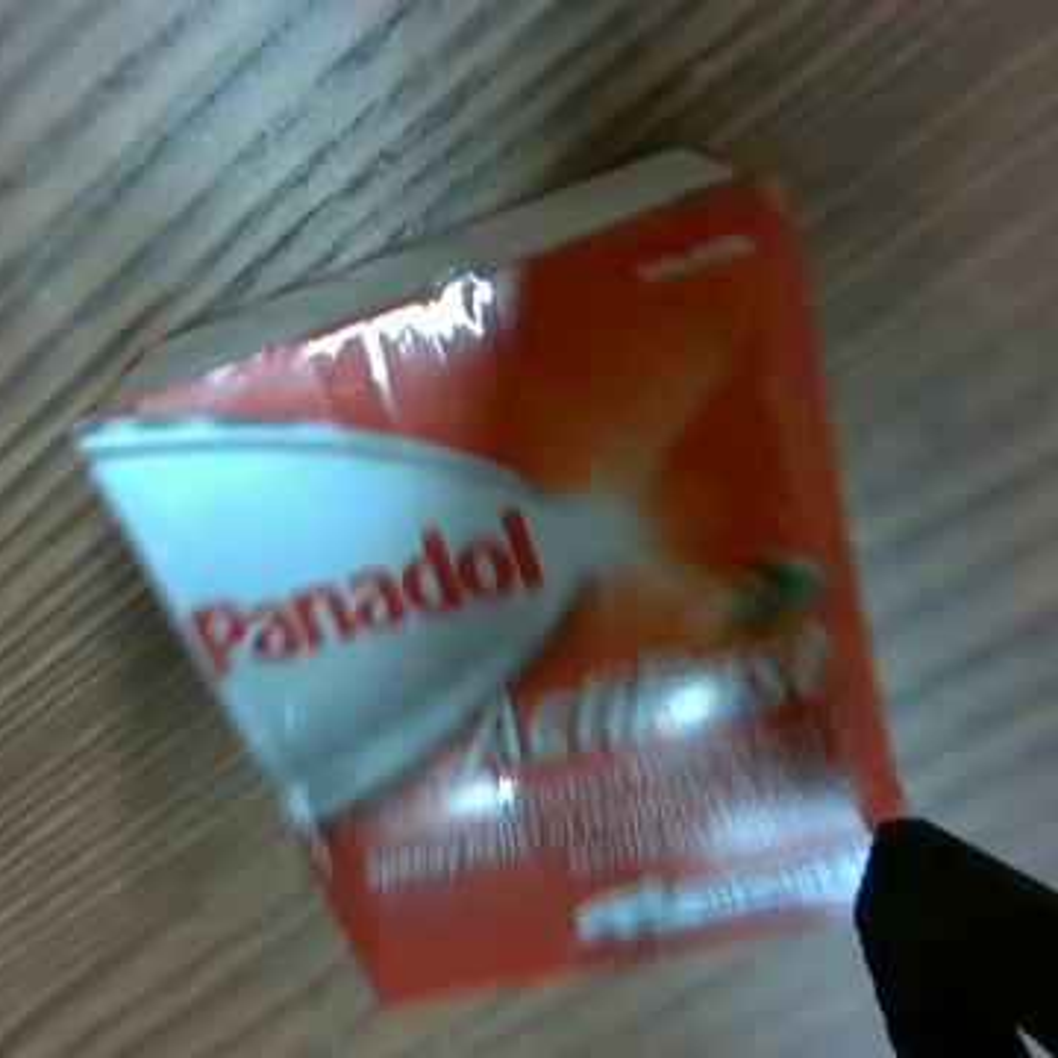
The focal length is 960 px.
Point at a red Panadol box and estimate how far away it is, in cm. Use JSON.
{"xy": [465, 474], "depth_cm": 9.4}
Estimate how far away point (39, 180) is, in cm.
11.4
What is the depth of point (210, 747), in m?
0.15
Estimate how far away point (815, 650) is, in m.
0.10
